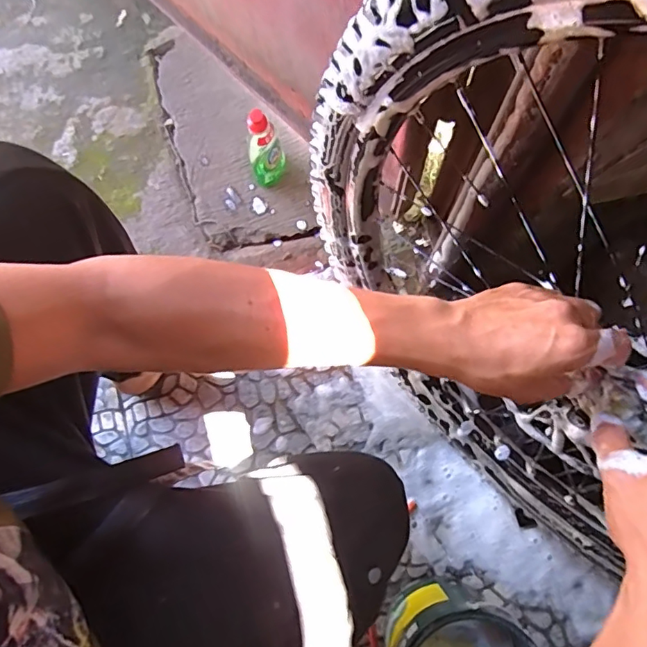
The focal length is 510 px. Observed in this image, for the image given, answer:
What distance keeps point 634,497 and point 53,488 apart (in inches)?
16.54

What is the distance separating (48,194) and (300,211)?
565 mm

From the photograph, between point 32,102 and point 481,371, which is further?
point 32,102

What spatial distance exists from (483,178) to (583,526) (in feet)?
1.51

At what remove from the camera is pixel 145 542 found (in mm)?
437

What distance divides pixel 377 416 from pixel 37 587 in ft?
1.85

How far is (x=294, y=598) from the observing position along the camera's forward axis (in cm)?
45.0

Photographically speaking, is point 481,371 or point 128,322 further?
point 481,371

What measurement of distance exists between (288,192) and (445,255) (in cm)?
34.5

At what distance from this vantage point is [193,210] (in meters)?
0.90

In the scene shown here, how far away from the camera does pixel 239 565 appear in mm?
451

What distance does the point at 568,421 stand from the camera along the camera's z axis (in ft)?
1.49

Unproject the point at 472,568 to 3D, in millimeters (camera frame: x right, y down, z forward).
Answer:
(220, 362, 759)

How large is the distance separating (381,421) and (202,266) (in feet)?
1.75

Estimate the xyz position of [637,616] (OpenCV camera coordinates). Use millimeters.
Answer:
(181, 169, 296)

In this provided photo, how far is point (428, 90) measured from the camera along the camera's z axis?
38.7 cm

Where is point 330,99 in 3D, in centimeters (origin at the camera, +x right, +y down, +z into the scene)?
(0.6, -19.5, 44.8)

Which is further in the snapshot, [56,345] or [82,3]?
[82,3]

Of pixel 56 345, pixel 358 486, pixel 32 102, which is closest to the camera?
pixel 56 345

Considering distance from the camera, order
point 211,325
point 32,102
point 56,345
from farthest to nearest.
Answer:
point 32,102 → point 211,325 → point 56,345

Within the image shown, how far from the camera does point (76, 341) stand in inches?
11.93

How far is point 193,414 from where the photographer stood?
0.81 metres

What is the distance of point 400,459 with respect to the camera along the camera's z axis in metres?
0.79
